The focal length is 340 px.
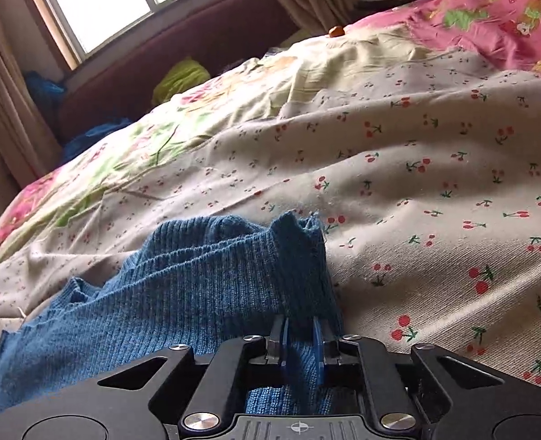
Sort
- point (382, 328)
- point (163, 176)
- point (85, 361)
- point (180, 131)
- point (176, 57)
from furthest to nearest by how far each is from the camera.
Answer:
point (176, 57) > point (180, 131) > point (163, 176) > point (85, 361) > point (382, 328)

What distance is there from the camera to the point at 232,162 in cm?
38.7

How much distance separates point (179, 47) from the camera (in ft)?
5.722

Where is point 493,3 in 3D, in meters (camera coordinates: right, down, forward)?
(0.379, -0.398, 0.406)

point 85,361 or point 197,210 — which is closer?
point 85,361

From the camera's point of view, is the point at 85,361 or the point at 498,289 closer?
the point at 498,289

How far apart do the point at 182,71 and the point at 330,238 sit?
177.1cm

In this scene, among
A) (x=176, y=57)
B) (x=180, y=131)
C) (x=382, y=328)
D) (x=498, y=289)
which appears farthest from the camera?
(x=176, y=57)

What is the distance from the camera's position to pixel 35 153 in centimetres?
183.2

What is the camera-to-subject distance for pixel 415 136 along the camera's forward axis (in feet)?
0.833

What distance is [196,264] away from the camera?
204 millimetres

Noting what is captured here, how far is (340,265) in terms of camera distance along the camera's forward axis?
0.613 feet

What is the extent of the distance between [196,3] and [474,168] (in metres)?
2.090

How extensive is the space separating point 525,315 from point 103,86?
2.266 metres

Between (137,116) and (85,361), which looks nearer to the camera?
(85,361)

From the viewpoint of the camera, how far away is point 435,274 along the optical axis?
14.9 centimetres

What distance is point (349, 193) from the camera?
0.795 feet

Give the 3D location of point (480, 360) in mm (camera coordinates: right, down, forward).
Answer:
(89, 59, 113)

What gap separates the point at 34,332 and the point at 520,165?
43.5 cm

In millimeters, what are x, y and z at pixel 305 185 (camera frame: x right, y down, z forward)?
(28, -28, 271)

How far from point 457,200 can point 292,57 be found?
0.623 meters

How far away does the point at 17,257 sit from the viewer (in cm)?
50.2

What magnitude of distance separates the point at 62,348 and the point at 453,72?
49.8cm
